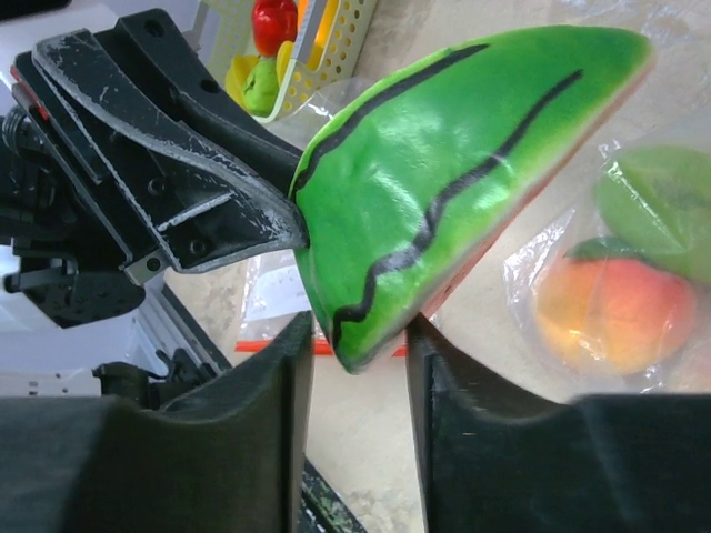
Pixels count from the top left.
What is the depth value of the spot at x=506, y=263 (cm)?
31.8 centimetres.
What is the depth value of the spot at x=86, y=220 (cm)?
24.7 centimetres.
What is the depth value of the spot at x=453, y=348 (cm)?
10.8 centimetres.
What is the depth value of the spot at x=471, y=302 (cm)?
34.0 centimetres.
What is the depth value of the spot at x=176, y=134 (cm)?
15.7 centimetres.
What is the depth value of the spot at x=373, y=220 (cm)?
11.4 centimetres.
